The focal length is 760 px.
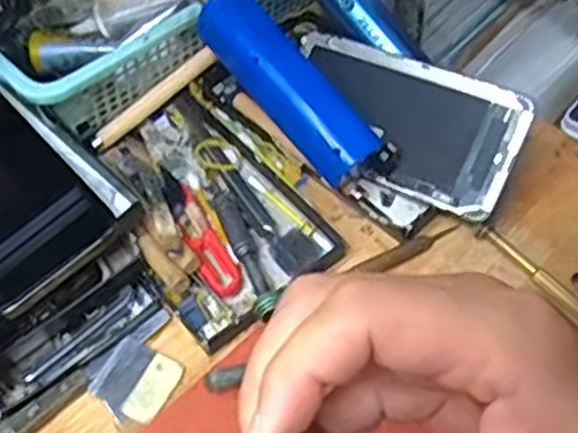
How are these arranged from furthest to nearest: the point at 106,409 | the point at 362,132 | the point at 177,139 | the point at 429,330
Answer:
1. the point at 177,139
2. the point at 362,132
3. the point at 106,409
4. the point at 429,330

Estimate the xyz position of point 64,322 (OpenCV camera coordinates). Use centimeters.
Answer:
(-12.1, 5.7, 40.5)

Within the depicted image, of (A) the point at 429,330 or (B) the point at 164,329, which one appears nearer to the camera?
(A) the point at 429,330

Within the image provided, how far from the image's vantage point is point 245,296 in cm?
41.4

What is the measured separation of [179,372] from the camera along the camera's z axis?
1.306 feet

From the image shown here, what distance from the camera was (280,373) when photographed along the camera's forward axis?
186mm

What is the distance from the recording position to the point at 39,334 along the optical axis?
40.0cm

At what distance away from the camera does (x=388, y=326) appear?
0.604 ft

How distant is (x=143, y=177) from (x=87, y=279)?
8.3 cm

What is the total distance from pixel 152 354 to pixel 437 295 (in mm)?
245

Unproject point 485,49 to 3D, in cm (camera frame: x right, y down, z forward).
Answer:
(16.8, -14.2, 64.9)

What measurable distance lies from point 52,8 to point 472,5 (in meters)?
0.365

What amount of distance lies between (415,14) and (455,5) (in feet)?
0.694

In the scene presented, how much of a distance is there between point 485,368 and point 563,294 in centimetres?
23.4

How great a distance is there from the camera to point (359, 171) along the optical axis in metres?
0.455

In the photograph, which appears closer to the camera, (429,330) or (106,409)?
(429,330)

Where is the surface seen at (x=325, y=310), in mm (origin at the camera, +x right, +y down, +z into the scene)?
(9, 23, 188)

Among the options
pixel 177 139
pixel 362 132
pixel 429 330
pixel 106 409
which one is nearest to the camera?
pixel 429 330

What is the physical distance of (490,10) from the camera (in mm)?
677

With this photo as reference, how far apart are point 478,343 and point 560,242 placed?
0.261 meters

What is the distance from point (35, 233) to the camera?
0.411m

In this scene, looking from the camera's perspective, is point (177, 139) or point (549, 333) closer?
point (549, 333)

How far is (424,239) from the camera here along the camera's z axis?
16.95 inches
